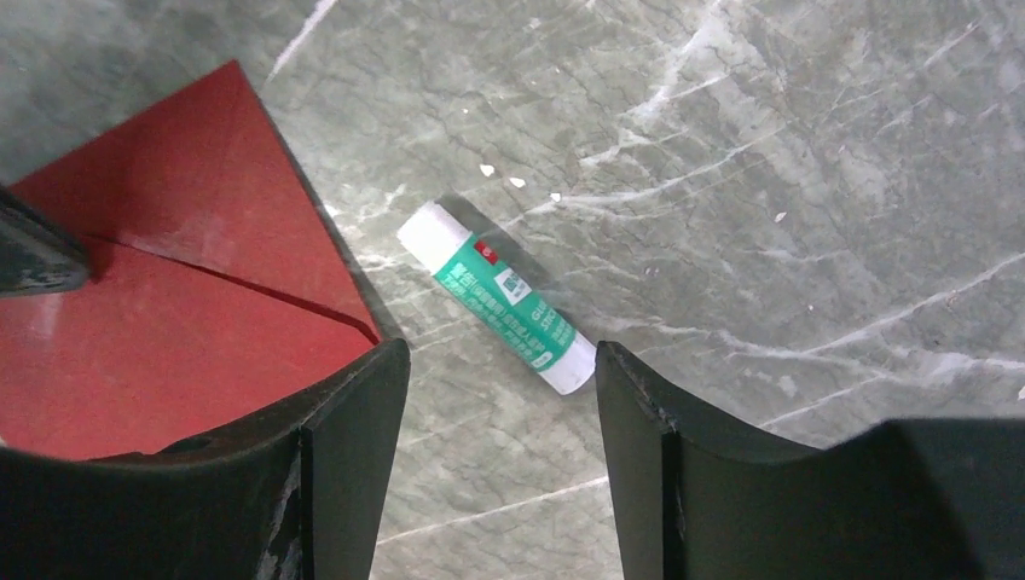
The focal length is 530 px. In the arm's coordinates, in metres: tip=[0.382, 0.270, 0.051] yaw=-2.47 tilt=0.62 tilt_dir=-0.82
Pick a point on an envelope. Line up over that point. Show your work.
Envelope: pixel (215, 317)
Where the gripper would land: (507, 332)
Gap right in the image ≈ -0.106 m
Gap up in the image ≈ -0.001 m
Image right, in the arm's axes = (cos(yaw), sin(yaw)) = (cos(-2.47), sin(-2.47)) = (-0.783, -0.622)
Image up, in the arm's axes = (-sin(yaw), cos(yaw)) = (0.622, -0.783)
Move = gap right × image right + gap up × image up = -0.106 × (-0.783, -0.622) + (-0.001) × (0.622, -0.783) = (0.082, 0.067) m
Goal = tip + move = (0.382, 0.270) + (0.082, 0.067) = (0.464, 0.337) m
Distance to move = √(0.082² + 0.067²) = 0.106 m
Lined up before moving (within 0.02 m)? 0.106 ≥ 0.02, so no
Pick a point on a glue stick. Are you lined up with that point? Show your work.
Glue stick: pixel (464, 265)
Where the gripper would land: (507, 332)
Gap right in the image ≈ -0.013 m
Gap up in the image ≈ 0.022 m
Image right, in the arm's axes = (cos(yaw), sin(yaw)) = (cos(-2.47), sin(-2.47)) = (-0.783, -0.622)
Image up, in the arm's axes = (-sin(yaw), cos(yaw)) = (0.622, -0.783)
Move = gap right × image right + gap up × image up = -0.013 × (-0.783, -0.622) + 0.022 × (0.622, -0.783) = (0.024, -0.009) m
Goal = tip + move = (0.382, 0.270) + (0.024, -0.009) = (0.406, 0.261) m
Distance to move = √(0.024² + (-0.009)²) = 0.026 m
Lined up (within 0.02 m)? 0.026 ≥ 0.02, so no
